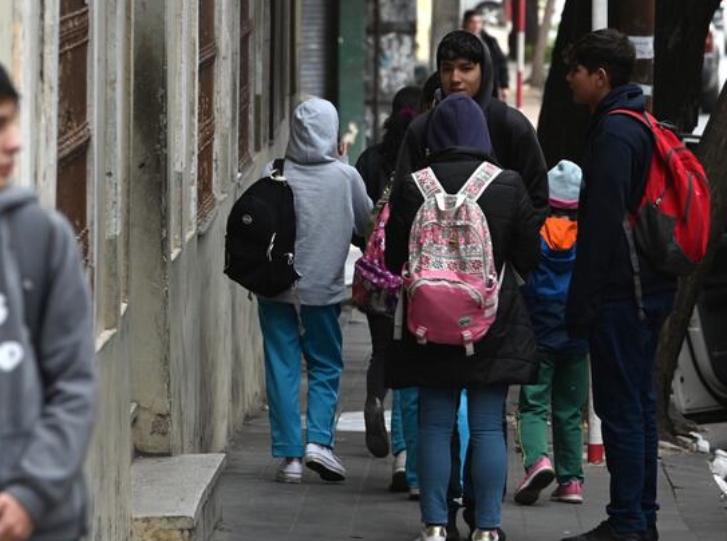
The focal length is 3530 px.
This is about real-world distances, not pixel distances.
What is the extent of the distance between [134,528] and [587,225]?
74.1 inches

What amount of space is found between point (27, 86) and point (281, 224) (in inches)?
252

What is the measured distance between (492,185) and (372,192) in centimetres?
450

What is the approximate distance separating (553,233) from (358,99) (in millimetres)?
28359

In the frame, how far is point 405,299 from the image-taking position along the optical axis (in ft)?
39.3

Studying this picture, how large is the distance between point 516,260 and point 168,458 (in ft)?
7.90

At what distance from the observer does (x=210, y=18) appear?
57.4ft

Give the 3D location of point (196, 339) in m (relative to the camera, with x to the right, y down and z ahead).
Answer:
(-0.75, 0.31, 15.79)

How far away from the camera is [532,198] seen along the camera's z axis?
12.5 metres

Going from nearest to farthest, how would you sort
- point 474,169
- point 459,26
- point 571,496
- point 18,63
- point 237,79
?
point 18,63
point 474,169
point 571,496
point 237,79
point 459,26

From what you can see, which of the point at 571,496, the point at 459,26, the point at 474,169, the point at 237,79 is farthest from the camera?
the point at 459,26

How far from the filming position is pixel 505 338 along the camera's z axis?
11967mm

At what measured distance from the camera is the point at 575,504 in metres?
14.8

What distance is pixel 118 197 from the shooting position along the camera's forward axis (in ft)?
38.3

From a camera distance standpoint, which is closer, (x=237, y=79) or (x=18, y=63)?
(x=18, y=63)

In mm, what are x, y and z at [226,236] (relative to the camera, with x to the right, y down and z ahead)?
(-590, -147, 15231)

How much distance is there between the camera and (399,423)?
49.9 ft

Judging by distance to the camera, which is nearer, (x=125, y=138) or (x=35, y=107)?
(x=35, y=107)

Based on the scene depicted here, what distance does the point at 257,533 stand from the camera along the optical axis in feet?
44.7

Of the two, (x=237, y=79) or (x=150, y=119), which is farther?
(x=237, y=79)

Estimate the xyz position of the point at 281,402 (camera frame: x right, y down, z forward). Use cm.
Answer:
(-36, 58, 1562)

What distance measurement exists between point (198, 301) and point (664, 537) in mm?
3216

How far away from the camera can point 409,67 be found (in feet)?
145
